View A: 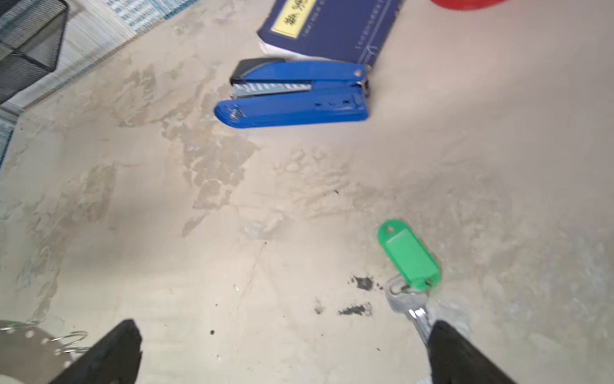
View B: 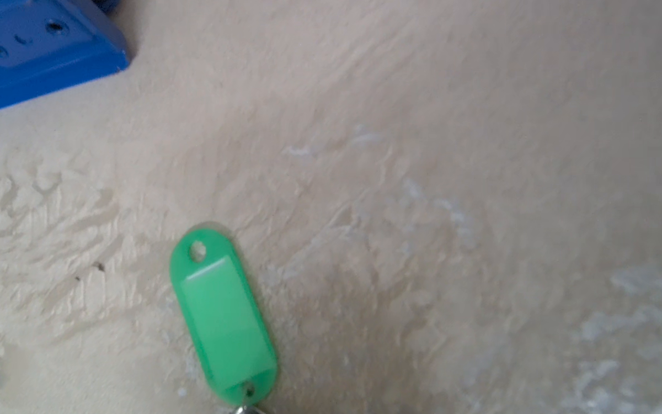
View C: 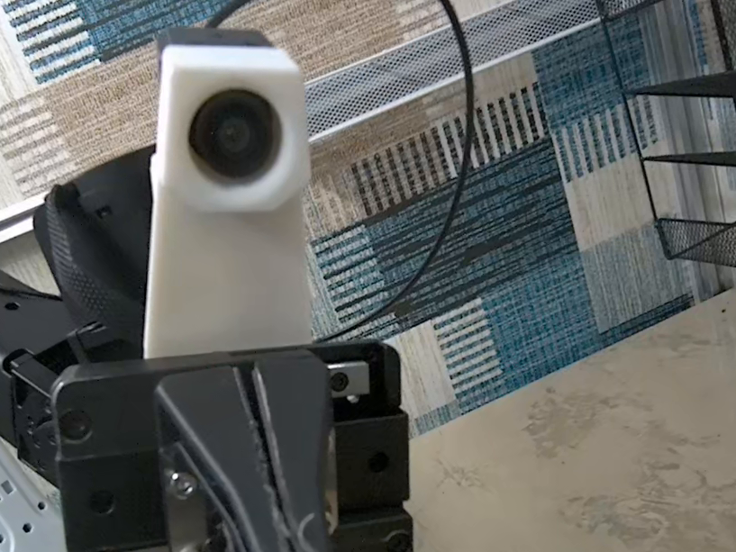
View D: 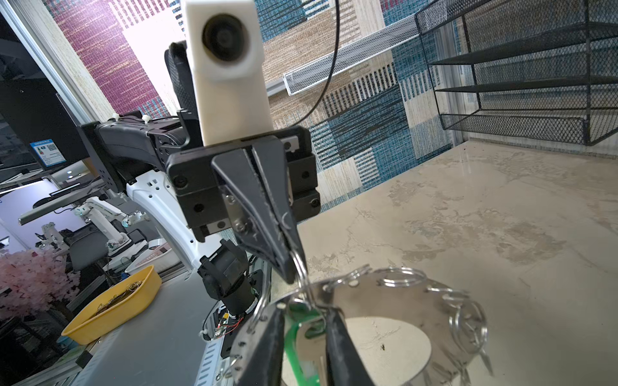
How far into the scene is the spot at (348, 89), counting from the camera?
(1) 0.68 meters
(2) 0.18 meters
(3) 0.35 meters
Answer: (1) 0.68 meters
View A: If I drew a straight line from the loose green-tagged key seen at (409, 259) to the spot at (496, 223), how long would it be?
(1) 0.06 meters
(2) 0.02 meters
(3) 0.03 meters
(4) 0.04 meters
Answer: (1) 0.06 meters
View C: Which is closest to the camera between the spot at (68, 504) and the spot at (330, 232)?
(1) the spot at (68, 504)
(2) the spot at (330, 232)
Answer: (1) the spot at (68, 504)
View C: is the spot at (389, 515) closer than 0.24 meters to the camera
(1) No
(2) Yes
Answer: (2) Yes
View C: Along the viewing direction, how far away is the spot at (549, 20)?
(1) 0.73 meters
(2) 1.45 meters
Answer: (1) 0.73 meters
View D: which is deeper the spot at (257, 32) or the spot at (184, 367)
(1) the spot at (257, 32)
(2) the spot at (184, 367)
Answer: (2) the spot at (184, 367)
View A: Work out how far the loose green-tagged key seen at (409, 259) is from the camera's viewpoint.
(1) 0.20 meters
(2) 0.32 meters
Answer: (1) 0.20 meters
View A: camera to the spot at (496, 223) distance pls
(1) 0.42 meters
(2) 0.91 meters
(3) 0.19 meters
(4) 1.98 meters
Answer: (3) 0.19 meters
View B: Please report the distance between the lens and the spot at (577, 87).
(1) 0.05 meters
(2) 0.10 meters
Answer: (2) 0.10 meters
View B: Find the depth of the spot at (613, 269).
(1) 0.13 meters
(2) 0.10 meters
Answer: (2) 0.10 meters
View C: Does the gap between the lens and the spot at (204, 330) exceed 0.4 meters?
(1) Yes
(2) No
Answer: (2) No
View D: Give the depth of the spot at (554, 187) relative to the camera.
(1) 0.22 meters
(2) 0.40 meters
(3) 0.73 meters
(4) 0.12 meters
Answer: (2) 0.40 meters
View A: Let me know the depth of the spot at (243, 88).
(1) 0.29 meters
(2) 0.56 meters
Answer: (1) 0.29 meters
